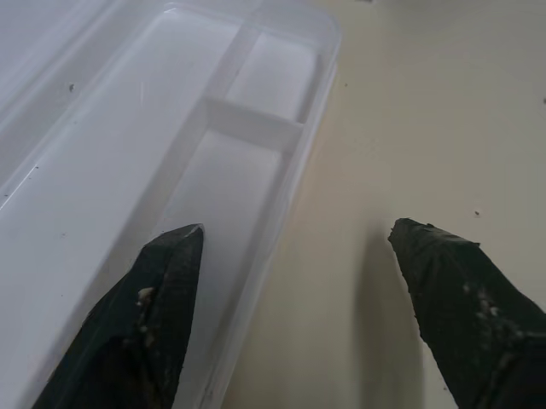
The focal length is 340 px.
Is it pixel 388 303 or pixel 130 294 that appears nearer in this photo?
pixel 130 294

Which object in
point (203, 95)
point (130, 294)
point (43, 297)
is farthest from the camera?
point (203, 95)

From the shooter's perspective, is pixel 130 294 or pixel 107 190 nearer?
pixel 130 294

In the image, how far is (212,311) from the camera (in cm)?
9.6

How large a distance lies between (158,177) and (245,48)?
73 mm

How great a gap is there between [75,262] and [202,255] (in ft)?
0.124

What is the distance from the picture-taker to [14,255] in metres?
0.100

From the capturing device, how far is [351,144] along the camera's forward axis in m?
0.127

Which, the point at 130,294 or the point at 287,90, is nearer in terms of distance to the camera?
the point at 130,294

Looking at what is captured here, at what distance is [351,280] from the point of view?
0.345 feet

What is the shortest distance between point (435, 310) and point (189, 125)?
0.099 meters

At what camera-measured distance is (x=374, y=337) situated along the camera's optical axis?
0.324ft

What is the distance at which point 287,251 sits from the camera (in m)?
0.106

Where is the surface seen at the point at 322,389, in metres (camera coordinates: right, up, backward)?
(0.014, -0.051, -0.092)

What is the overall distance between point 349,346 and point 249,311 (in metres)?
0.031

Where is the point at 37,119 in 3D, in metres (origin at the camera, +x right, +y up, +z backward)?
(-0.083, 0.031, -0.117)

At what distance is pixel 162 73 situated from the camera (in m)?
0.135

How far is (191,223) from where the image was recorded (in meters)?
0.109

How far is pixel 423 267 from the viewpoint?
0.283 ft

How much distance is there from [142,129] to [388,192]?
0.092 meters

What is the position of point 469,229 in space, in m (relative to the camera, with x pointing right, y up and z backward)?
(0.068, -0.008, -0.115)

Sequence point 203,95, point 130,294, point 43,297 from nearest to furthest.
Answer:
1. point 130,294
2. point 43,297
3. point 203,95
